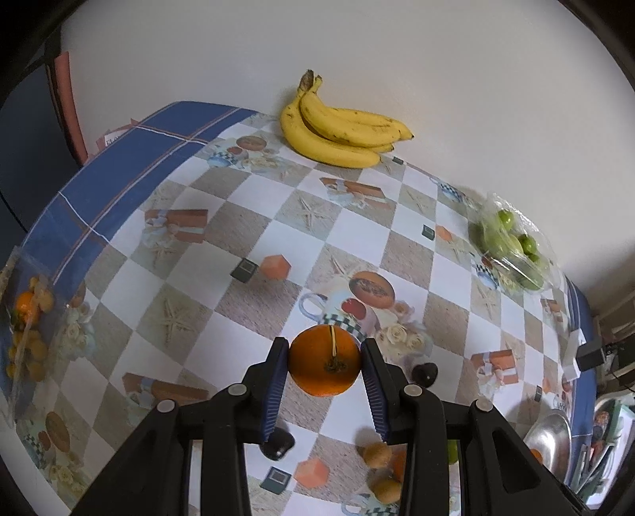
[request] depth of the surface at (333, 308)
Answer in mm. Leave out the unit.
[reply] 237
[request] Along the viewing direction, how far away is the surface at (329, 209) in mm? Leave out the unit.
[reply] 295
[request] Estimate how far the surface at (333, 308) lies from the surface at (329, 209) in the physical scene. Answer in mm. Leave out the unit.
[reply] 129
